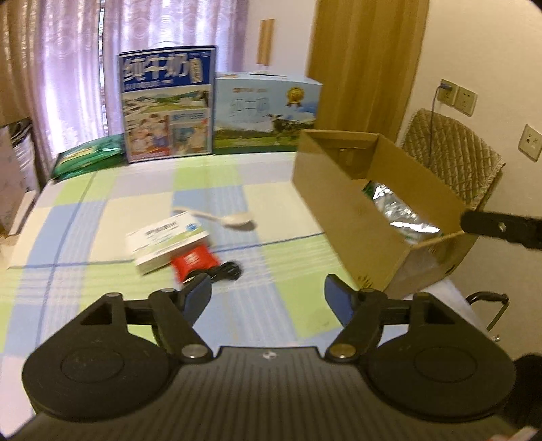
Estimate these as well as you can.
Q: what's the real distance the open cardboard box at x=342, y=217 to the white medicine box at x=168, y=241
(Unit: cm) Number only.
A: 26.1
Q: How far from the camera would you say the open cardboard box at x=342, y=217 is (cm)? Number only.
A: 37.3
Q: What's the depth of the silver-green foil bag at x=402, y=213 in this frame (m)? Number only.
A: 0.417
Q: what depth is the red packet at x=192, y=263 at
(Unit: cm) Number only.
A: 33.6
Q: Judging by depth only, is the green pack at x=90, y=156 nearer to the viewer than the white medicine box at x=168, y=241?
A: Nope.
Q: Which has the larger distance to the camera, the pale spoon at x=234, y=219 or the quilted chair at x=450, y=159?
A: quilted chair
